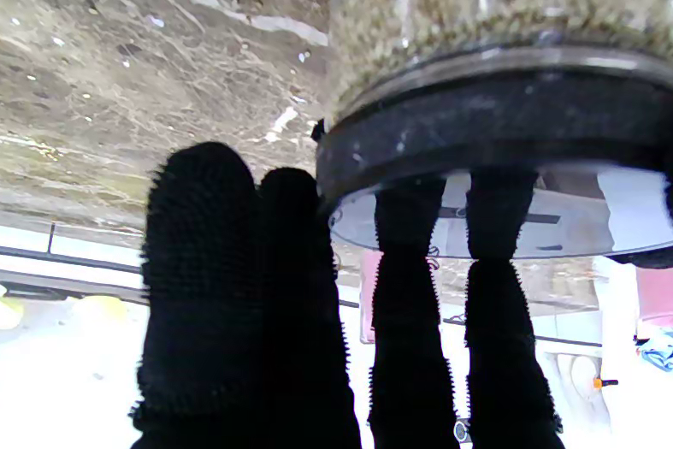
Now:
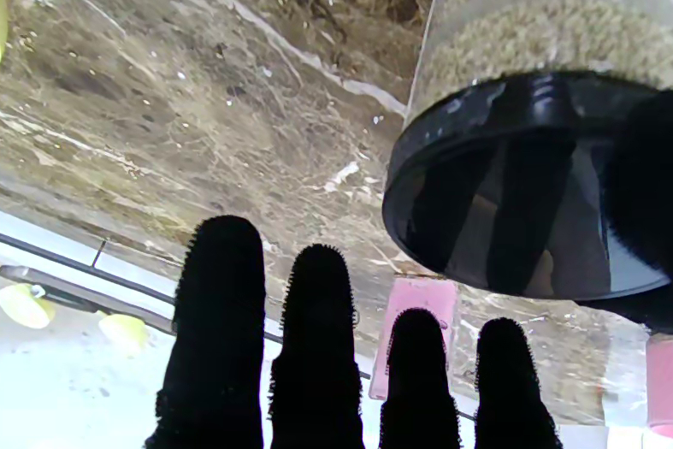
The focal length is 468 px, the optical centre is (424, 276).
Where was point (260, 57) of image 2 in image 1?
[142, 5]
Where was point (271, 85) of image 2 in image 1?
[167, 36]
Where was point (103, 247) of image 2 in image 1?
[53, 231]
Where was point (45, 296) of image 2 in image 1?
[8, 293]
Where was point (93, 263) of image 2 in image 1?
[48, 249]
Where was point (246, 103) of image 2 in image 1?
[146, 61]
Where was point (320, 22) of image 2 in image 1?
out of view
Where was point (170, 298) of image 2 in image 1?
[137, 268]
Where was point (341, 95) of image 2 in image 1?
[253, 35]
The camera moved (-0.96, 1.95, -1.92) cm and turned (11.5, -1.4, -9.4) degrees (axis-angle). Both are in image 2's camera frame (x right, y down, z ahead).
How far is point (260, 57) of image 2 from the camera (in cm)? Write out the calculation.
Same point in image 1: (142, 5)
Lens distortion: small
Corrected for the turn = (142, 5) rotated by (-11.5, 1.4, 9.4) degrees = (218, 85)
Disparity in x = 218 - 260 = -42 px
Pixels from centre = 218 - 424 = -206 px
Depth = (focal length × move right - pixels from centre × move ahead) / disparity = (468 × (-0.96) - (-206) × (-1.92)) / (-42) = (-449.28 - 395.52) / (-42) = -844.8 / (-42) = 20.1 cm
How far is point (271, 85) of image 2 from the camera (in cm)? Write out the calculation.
Same point in image 1: (167, 36)
Lens distortion: small
Corrected for the turn = (167, 36) rotated by (-11.5, 1.4, 9.4) degrees = (233, 113)
Disparity in x = 233 - 271 = -38 px
Pixels from centre = 233 - 424 = -191 px
Depth = (focal length × move right - pixels from centre × move ahead) / disparity = (468 × (-0.96) - (-191) × (-1.92)) / (-38) = (-449.28 - 366.72) / (-38) = -816 / (-38) = 21.5 cm
